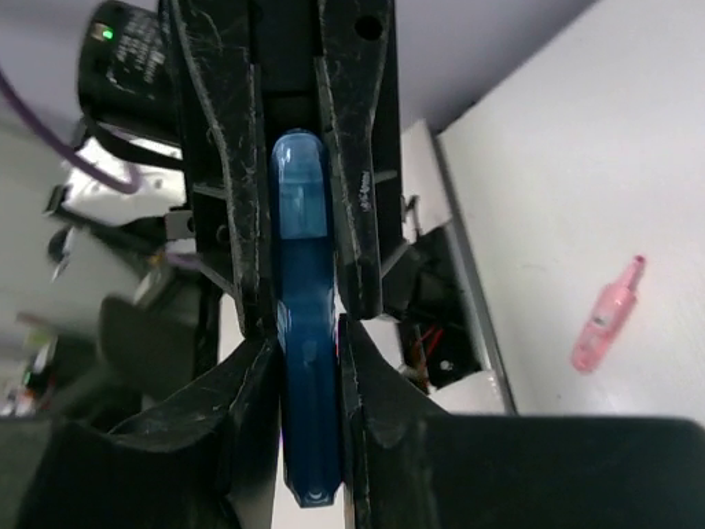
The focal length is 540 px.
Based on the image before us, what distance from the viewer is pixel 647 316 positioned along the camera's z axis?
18.75 inches

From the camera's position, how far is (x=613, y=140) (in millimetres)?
554

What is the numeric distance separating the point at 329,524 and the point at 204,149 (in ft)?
2.159

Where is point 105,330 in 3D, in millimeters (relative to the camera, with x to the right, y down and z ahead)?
(-882, 235, 1890)

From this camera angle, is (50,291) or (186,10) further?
(50,291)

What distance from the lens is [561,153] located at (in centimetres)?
59.9

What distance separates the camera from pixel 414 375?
0.655 m

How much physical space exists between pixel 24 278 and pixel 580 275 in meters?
2.851

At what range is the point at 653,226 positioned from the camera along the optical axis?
49.7 cm

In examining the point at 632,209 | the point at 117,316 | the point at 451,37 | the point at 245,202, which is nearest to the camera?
the point at 245,202

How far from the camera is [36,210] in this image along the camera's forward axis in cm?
268.7

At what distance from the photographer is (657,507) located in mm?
31

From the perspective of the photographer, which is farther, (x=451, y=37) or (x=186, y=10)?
(x=451, y=37)

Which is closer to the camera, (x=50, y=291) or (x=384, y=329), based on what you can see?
(x=384, y=329)

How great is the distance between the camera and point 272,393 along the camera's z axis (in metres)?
0.105

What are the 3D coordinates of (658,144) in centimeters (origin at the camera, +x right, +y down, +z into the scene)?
(29.1, -11.4, 51.5)

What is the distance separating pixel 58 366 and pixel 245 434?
3.079m

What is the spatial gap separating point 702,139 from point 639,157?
5.4 centimetres

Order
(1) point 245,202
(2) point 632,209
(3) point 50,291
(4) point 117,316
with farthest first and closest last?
(3) point 50,291 → (4) point 117,316 → (2) point 632,209 → (1) point 245,202

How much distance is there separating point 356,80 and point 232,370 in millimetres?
73

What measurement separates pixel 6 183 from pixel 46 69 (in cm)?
235.8

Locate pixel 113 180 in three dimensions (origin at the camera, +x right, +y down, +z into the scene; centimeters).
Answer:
(-17.6, -6.2, 38.8)

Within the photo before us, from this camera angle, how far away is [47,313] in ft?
9.011
